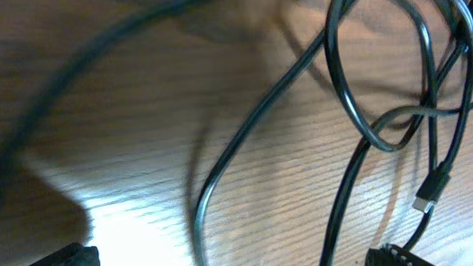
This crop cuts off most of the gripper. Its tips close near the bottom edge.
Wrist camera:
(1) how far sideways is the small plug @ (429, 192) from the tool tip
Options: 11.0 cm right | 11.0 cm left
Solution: 11.0 cm right
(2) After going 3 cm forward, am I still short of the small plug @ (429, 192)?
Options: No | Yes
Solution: Yes
